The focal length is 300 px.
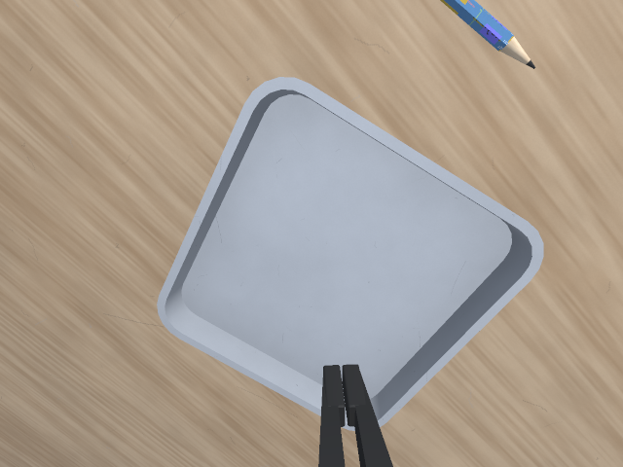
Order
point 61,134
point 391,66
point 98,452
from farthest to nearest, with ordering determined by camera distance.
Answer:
point 98,452
point 61,134
point 391,66

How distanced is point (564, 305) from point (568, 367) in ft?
0.17

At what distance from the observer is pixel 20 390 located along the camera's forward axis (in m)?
0.29

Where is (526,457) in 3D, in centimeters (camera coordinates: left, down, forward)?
(-17.7, 18.5, 24.4)

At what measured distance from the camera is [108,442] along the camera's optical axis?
12.00 inches

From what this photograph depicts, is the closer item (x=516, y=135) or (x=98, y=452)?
(x=516, y=135)

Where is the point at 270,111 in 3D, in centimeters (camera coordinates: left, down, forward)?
(2.5, -7.3, 17.8)

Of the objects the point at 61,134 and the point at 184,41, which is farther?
the point at 61,134

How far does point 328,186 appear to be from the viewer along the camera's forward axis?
0.617 feet

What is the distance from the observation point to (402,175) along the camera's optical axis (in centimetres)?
18.0

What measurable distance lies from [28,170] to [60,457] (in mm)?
318

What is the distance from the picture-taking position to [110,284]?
23.8 centimetres

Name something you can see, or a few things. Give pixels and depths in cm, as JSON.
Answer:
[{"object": "tray", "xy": [339, 254], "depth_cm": 20.2}]

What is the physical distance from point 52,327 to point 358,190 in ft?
0.96

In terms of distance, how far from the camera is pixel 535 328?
0.674ft

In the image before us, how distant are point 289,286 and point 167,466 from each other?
258mm

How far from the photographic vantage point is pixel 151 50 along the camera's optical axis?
0.18 m

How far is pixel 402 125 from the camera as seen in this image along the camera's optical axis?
17.4 cm
